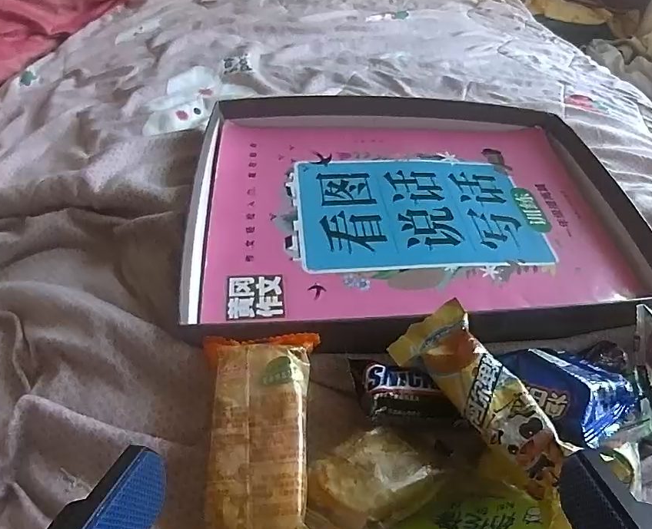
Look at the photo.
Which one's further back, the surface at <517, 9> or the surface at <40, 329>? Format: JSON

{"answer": "surface at <517, 9>"}

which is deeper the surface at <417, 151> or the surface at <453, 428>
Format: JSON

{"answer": "surface at <417, 151>"}

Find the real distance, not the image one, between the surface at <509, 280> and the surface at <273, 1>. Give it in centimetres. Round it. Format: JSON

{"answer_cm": 68}

